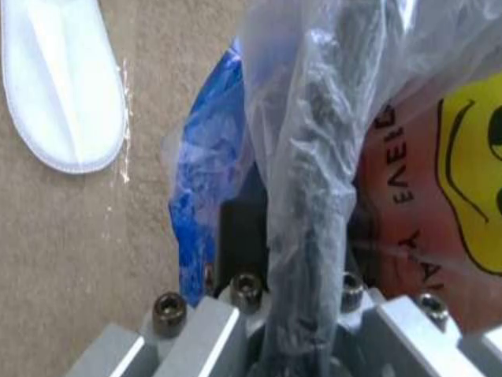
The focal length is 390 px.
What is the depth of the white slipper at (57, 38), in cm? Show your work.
Actual span ≈ 10.3 cm
Edges: (1, 49), (105, 29)
Span in the image = √((105 - 1)² + (49 - 29)²) = 106 px
Distance = focal length · actual span / span in the image = 390 · 10.3 / 106 = 37.9 cm
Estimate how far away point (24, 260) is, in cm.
31.6
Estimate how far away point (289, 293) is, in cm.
9.4
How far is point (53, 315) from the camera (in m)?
0.316
